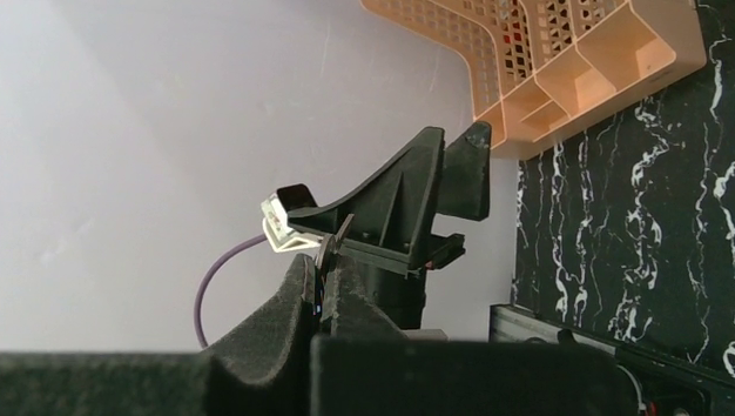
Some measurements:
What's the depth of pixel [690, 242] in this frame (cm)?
54.9 centimetres

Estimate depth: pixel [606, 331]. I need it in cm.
65.9 centimetres

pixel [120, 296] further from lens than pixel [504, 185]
no

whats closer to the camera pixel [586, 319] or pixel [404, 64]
pixel [586, 319]

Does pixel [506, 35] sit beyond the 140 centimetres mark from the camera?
no

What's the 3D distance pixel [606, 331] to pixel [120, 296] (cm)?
67.1 centimetres

